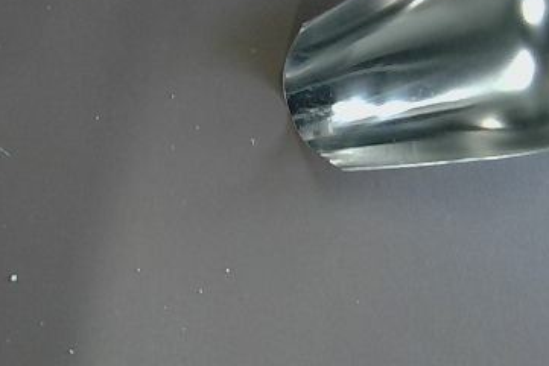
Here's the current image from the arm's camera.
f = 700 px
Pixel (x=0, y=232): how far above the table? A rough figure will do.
0 in
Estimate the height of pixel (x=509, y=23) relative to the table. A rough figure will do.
1 in
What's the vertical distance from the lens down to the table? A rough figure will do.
13 in
